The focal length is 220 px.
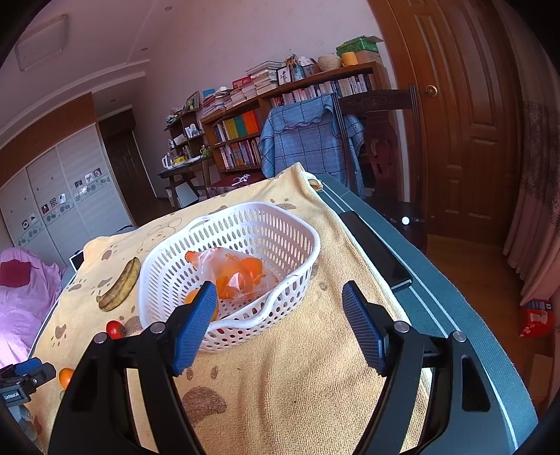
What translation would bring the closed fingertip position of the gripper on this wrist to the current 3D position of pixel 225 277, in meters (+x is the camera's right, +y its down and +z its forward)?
(-0.047, 0.007, 0.056)

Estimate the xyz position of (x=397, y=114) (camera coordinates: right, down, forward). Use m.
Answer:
(0.699, -0.674, 0.989)

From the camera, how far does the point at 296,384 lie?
0.135 m

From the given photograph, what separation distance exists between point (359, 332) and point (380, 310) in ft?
0.045

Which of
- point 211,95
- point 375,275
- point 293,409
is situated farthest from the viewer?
point 211,95

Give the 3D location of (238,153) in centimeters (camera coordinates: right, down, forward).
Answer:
(-35.4, -68.5, 183.2)

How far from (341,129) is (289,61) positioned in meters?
0.635

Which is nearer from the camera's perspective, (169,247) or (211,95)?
(169,247)

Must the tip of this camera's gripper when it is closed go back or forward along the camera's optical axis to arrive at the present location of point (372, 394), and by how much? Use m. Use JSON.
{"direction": "back", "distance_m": 0.020}

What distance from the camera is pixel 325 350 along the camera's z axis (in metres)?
0.155

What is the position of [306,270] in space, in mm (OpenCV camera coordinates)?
(20, 28, 144)

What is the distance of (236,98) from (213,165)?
835 millimetres

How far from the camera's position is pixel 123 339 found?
2.51 inches

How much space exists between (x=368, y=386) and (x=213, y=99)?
1971mm

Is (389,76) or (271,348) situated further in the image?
(389,76)

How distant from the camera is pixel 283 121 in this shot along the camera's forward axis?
1107 millimetres

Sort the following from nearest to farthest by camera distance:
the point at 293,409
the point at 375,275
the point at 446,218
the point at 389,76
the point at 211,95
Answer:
the point at 293,409 → the point at 375,275 → the point at 389,76 → the point at 446,218 → the point at 211,95

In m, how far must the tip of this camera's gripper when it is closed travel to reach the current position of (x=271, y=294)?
0.007

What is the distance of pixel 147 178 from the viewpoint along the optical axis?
474.0 cm

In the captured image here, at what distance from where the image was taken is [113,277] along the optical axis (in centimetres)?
33.2

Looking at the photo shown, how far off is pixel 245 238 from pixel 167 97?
3.383 m

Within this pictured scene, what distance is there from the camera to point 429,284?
180 mm

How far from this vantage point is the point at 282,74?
1.127m

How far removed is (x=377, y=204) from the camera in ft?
3.075

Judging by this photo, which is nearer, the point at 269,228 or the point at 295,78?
the point at 269,228

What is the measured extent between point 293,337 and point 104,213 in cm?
384.3

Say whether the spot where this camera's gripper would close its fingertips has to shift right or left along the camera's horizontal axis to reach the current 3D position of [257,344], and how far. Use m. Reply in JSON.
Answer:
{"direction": "left", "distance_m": 0.019}
